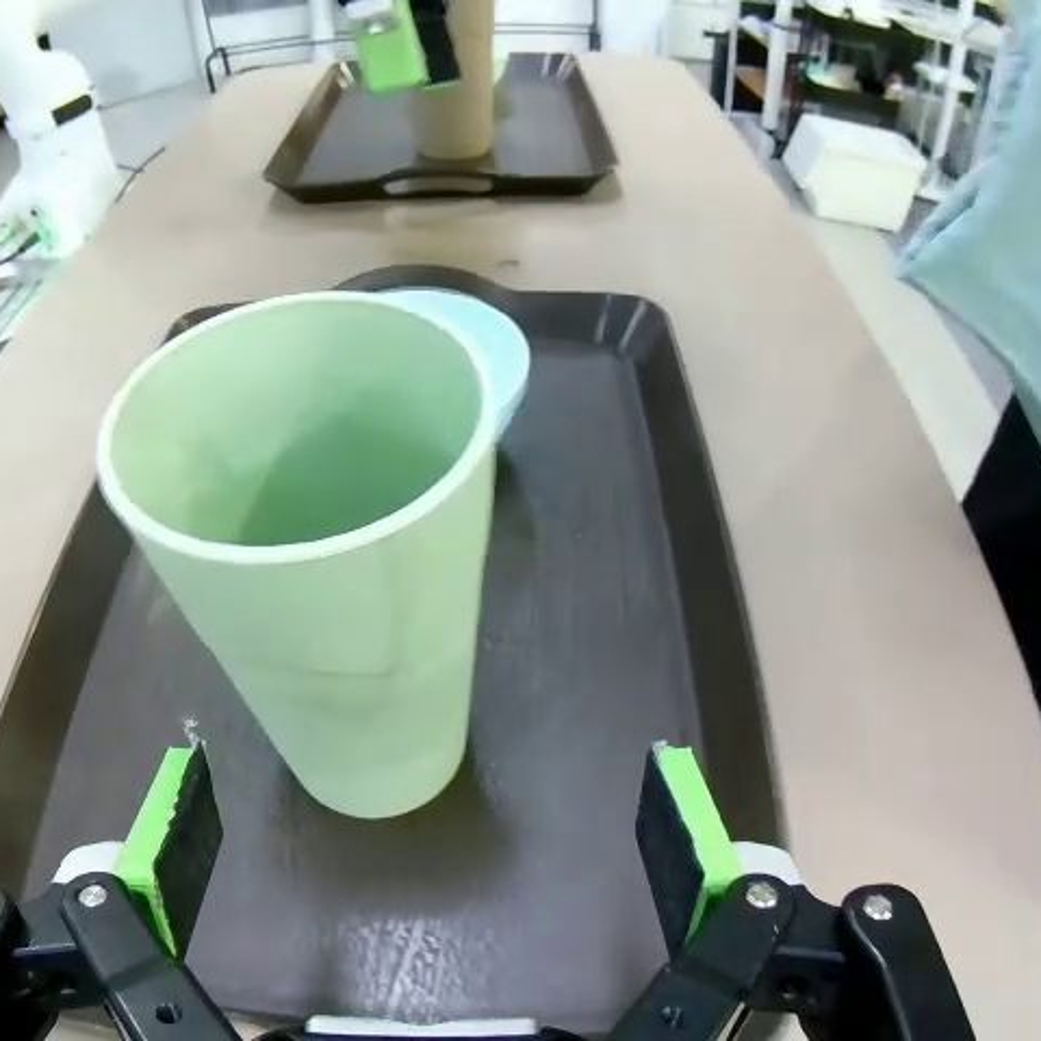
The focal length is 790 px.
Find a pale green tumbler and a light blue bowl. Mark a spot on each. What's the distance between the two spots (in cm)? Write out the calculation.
Pale green tumbler: pixel (300, 450), depth ≈ 21.5 cm
Light blue bowl: pixel (510, 348), depth ≈ 34.9 cm
Gap in the image plane ≈ 10.0 cm
Depth gap = 34.9 − 21.5 = 13.4 cm
Total distance = √(gap in the image plane² + depth gap²) = √(10.0² + 13.4²) = 16.7 cm
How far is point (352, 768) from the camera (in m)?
0.224
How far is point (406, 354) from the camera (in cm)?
18.9
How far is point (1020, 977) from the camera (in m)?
0.198
